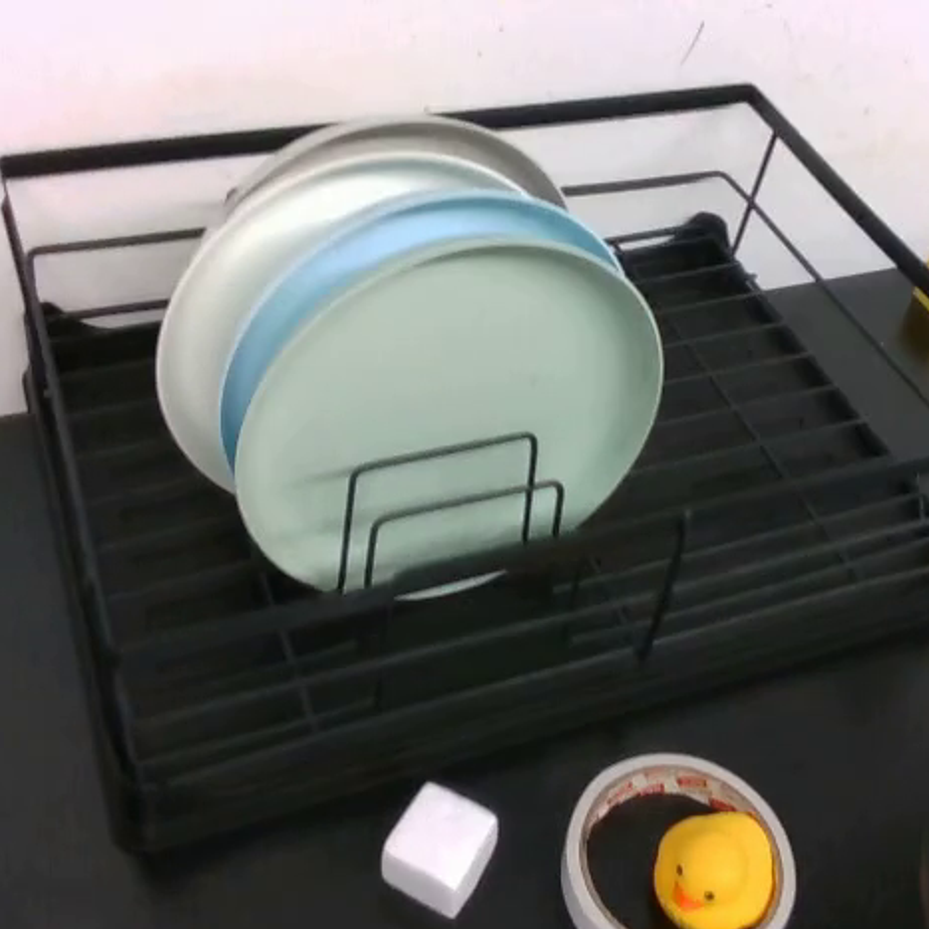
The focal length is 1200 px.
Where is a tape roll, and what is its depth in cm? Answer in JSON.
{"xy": [673, 774], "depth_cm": 52.1}
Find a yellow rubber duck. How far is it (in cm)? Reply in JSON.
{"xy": [717, 866], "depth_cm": 46.7}
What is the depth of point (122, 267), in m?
0.643
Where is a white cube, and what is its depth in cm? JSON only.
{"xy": [442, 840], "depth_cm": 47.1}
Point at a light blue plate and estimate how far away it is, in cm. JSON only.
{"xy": [394, 229], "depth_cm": 46.3}
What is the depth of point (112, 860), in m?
0.476
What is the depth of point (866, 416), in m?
0.748
